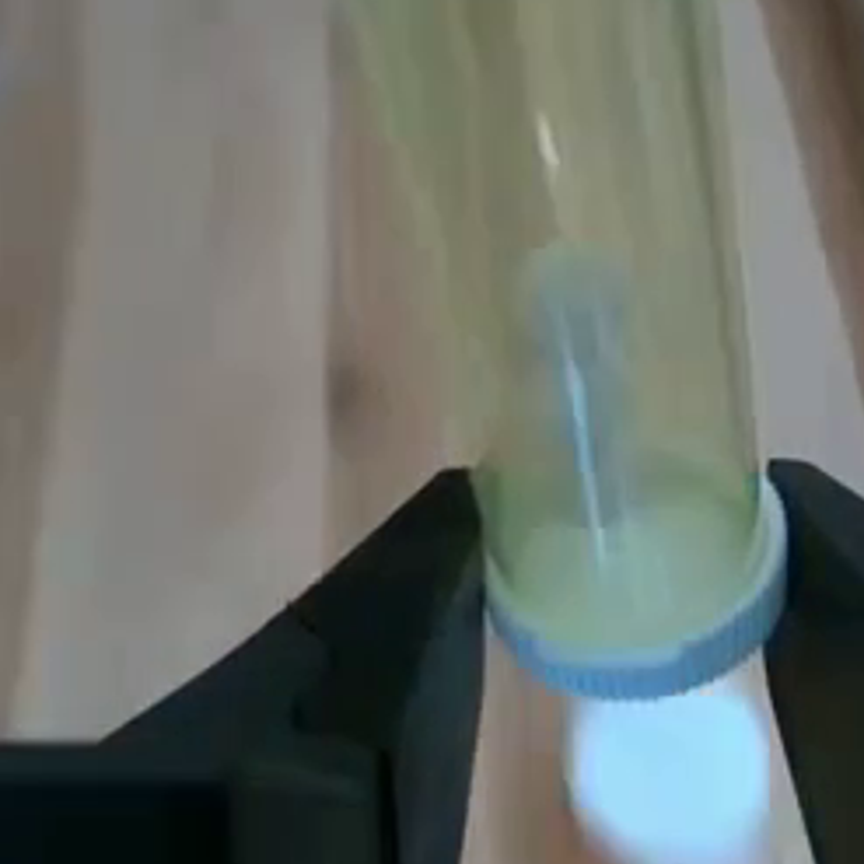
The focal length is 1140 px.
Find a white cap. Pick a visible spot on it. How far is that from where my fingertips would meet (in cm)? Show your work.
Where the fingertips would meet: pixel (604, 511), depth ≈ 10.9 cm
White cap: pixel (666, 753), depth ≈ 25.3 cm
Ahead = object depth − fingertip depth = 25.3 − 10.9 = 14.4 cm
Right of the fingertips ≈ 2.8 cm
Down from the fingertips ≈ 7.9 cm
Straight-line distance = √(ahead² + right² + down²) = √(14.4² + 2.8² + 7.9²) = 16.7 cm
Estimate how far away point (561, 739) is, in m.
0.318
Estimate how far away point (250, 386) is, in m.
0.372
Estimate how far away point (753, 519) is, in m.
0.096
